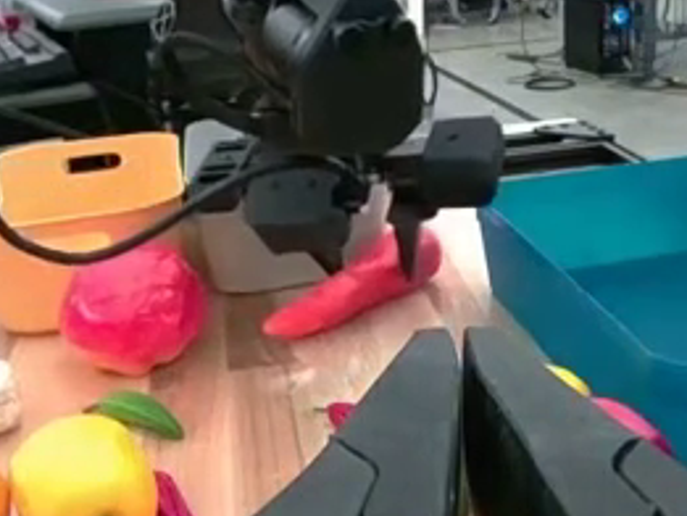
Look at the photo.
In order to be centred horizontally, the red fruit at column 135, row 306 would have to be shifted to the right.
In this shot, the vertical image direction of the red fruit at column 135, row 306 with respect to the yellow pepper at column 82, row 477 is up.
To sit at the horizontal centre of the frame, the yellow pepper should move right.
